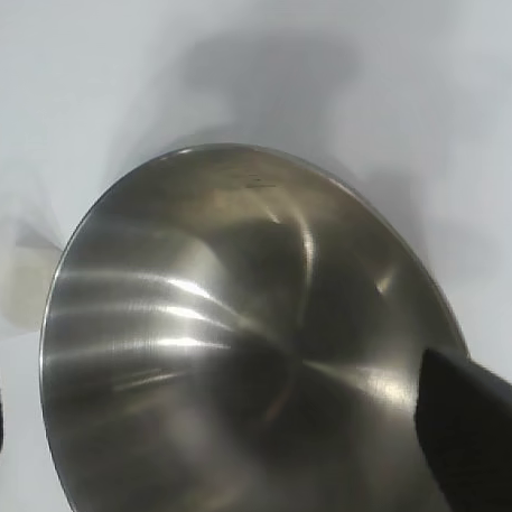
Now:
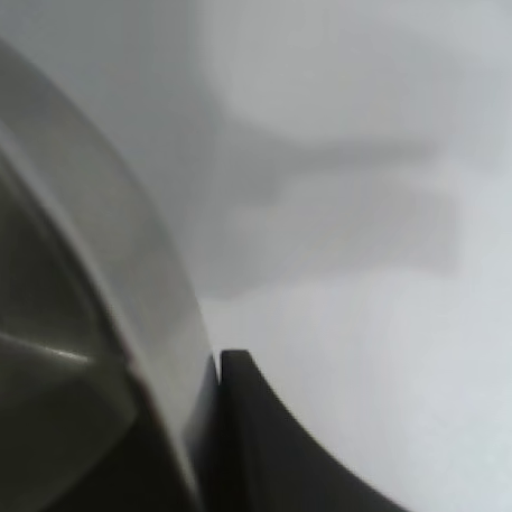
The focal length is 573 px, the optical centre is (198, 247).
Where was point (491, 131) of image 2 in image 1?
[434, 254]
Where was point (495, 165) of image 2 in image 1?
[440, 273]
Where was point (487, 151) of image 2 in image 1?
[434, 266]
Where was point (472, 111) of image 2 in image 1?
[421, 244]
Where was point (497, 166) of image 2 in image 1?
[442, 273]
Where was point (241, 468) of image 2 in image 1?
on the gripper
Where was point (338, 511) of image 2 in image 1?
on the gripper
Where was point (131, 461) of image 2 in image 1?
on the gripper
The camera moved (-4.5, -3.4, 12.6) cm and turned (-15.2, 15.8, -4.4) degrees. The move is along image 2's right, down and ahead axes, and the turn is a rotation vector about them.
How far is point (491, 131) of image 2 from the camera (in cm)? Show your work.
In image 1: (434, 254)
Lens distortion: small
With the camera's turn undone = (434, 254) rotated by (15.2, -15.8, 4.4) degrees = (272, 115)
Shift in x = 272 - 491 = -219 px
Pixels from centre = 272 - 198 = 74 px
Depth = (focal length * move right - pixels from centre * move ahead) / shift = (573 * (-4.5) - 74 * 12.6) / (-219) = (-2578.5 - 932.4) / (-219) = -3510.9 / (-219) = 16.0 cm
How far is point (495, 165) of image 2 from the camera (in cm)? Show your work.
In image 1: (440, 273)
Lens distortion: small
With the camera's turn undone = (440, 273) rotated by (15.2, -15.8, 4.4) degrees = (275, 134)
Shift in x = 275 - 495 = -220 px
Pixels from centre = 275 - 198 = 77 px
Depth = (focal length * move right - pixels from centre * move ahead) / shift = (573 * (-4.5) - 77 * 12.6) / (-220) = (-2578.5 - 970.2) / (-220) = -3548.7 / (-220) = 16.1 cm
